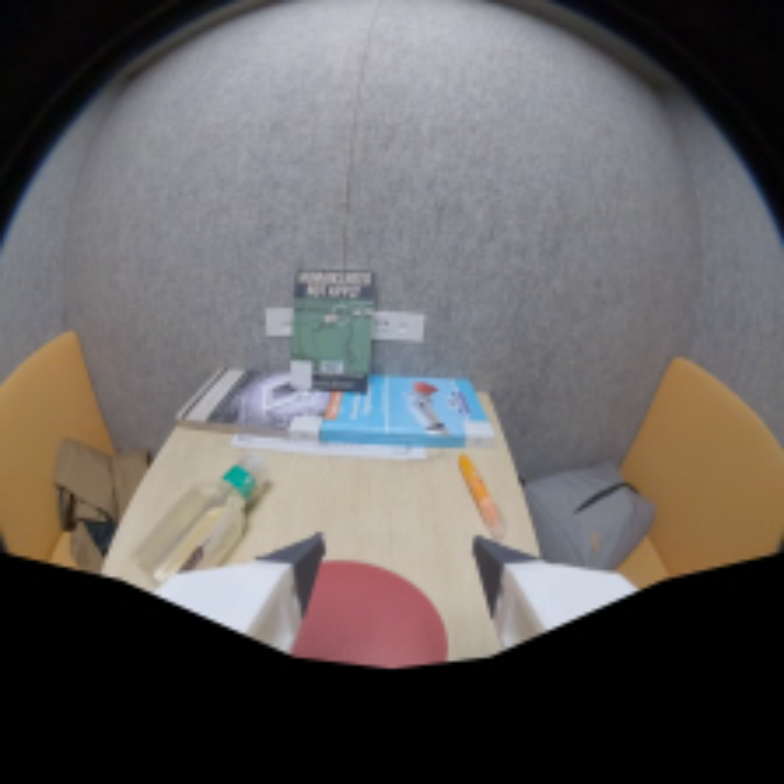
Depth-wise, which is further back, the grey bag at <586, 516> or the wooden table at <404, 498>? The grey bag
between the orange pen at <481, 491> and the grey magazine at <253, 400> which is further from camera The grey magazine
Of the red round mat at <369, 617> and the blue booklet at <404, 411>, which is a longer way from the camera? The blue booklet
